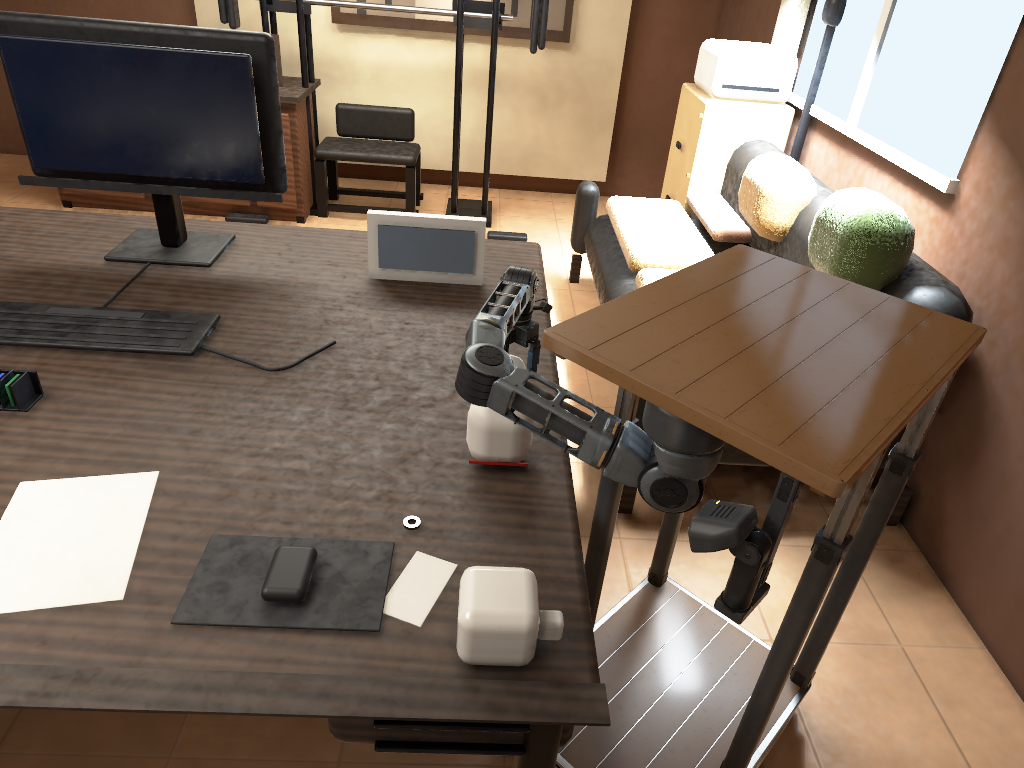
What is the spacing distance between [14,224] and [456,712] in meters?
2.863

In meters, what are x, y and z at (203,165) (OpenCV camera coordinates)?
(-1.114, -0.789, 2.571)

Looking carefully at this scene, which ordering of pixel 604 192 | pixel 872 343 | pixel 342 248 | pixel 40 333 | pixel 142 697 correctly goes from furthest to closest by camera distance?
1. pixel 604 192
2. pixel 342 248
3. pixel 40 333
4. pixel 872 343
5. pixel 142 697

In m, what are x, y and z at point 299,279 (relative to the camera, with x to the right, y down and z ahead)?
(-0.808, -0.397, 2.706)

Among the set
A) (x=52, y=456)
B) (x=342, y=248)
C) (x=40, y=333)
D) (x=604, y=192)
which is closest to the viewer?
(x=52, y=456)

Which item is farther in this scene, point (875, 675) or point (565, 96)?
point (565, 96)

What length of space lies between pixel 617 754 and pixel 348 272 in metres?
1.920

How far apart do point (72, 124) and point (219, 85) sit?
55.3cm

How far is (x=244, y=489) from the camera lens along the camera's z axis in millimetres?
1705

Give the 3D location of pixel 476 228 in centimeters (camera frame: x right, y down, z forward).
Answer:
(-13.3, -58.0, 265.8)

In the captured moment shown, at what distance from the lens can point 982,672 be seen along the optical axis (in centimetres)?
234.1

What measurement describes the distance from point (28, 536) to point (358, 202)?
4597 millimetres

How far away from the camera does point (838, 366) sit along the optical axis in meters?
1.295

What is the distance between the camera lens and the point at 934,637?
2449 mm

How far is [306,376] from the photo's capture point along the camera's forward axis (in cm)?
214.2

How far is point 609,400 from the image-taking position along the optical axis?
3.556m

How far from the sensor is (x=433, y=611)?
1444 millimetres

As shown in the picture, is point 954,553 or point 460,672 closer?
point 460,672

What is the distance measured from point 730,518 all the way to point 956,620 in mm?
1995

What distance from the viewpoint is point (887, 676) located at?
230.0 centimetres

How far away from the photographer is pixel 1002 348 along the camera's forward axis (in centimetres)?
243.1

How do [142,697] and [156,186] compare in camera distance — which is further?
[156,186]

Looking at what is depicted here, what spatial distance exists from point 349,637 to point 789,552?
6.406ft
